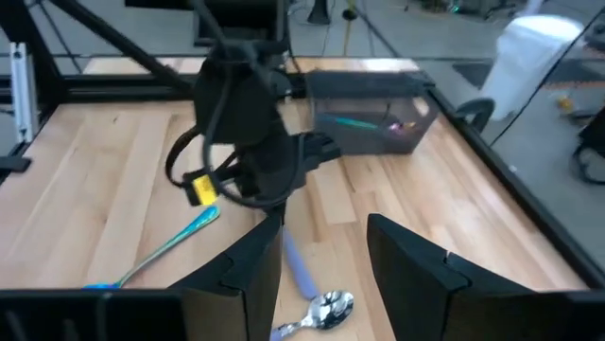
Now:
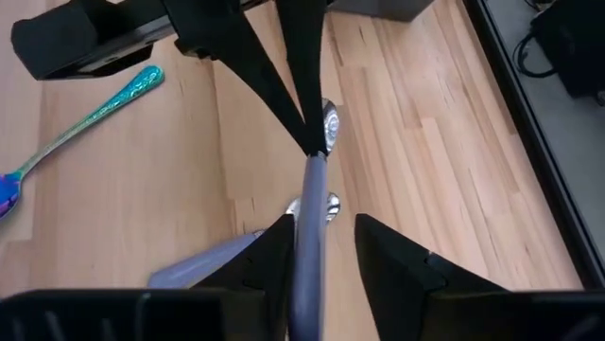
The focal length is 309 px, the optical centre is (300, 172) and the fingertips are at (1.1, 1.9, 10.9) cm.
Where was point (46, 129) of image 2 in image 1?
[141, 252]
